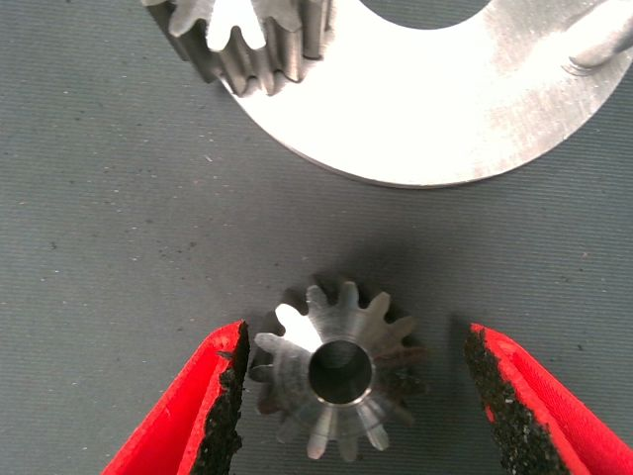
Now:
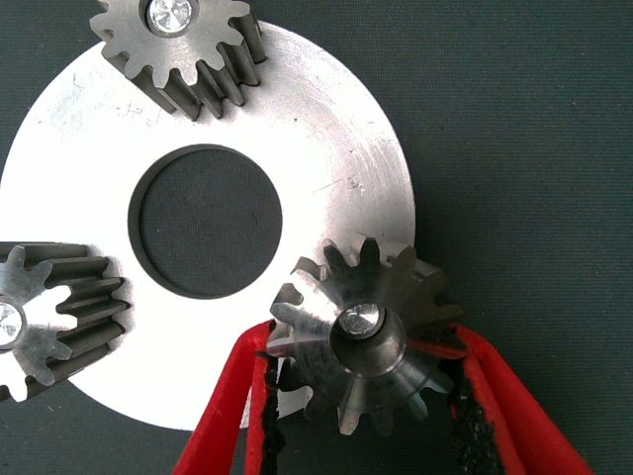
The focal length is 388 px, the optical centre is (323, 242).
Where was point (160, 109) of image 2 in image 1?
out of view
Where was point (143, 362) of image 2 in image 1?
[350, 93]
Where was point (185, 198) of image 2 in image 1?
out of view
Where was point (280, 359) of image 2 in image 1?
on the gripper
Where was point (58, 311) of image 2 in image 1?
out of view
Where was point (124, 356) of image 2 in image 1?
[327, 84]
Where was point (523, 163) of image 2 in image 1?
out of view
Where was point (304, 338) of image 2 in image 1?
moved
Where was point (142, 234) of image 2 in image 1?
out of view
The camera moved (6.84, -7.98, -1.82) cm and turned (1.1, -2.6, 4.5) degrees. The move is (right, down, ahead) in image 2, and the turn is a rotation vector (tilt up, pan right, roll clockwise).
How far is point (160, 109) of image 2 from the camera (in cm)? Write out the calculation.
Same point in image 1: out of view, so can't triangulate
Depth ≈ 12.6 cm
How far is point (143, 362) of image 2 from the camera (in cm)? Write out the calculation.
Same point in image 1: (350, 93)
Lens distortion: small
Without the rotation = (350, 93) rotated by (-1.1, 2.6, -4.5) degrees = (356, 99)
Shift in y = 99 − 362 = -263 px
Pixels from centre = 99 − 242 = -143 px
Depth = (focal length × move down − pixels from centre × move ahead) / shift = (388 × (-7.98) − (-143) × (-1.82)) / (-263) = (-3096.24 − 260.26) / (-263) = -3356.5 / (-263) = 12.8 cm
